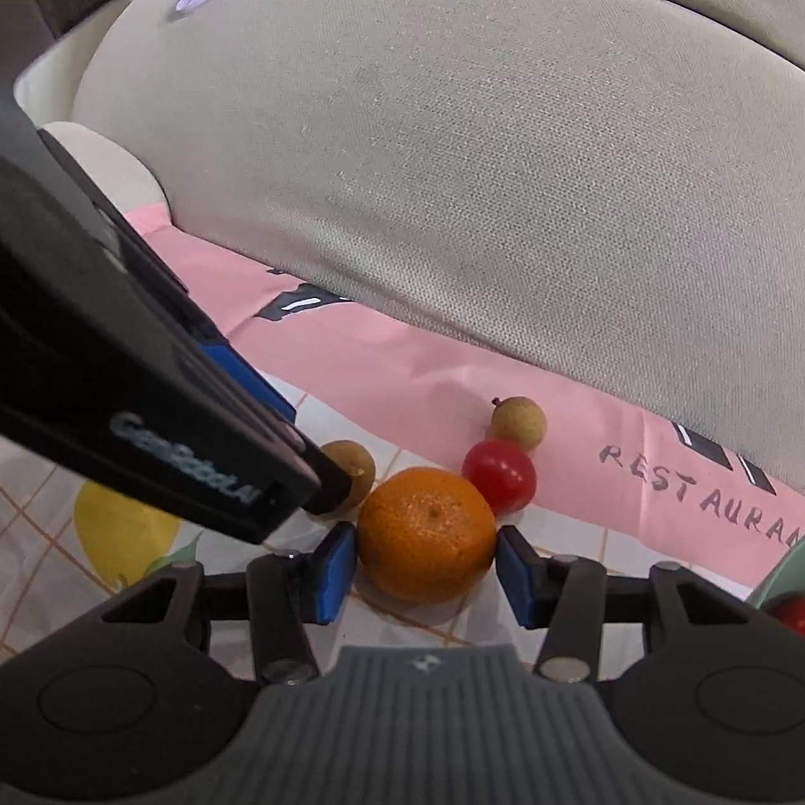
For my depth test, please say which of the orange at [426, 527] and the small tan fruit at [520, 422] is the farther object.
The small tan fruit
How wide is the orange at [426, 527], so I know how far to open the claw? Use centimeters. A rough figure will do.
4cm
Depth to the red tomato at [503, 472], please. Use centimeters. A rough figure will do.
18cm
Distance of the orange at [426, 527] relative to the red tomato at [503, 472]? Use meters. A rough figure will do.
0.06m
